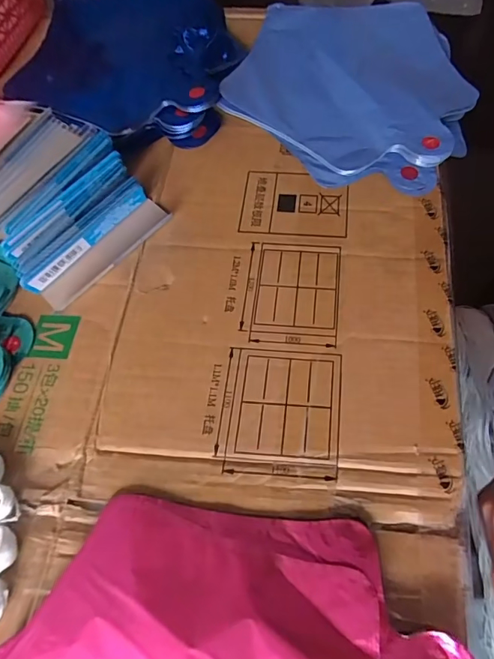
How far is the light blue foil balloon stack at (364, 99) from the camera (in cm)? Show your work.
Edges: (220, 99), (478, 99)
Physical span ≈ 25.4 cm
Span in the image = 478 − 220 = 258 px
Focal length ≈ 440 px
Depth = focal length × physical span ÷ span in the image = 440 × 25.4 ÷ 258 = 43.3 cm
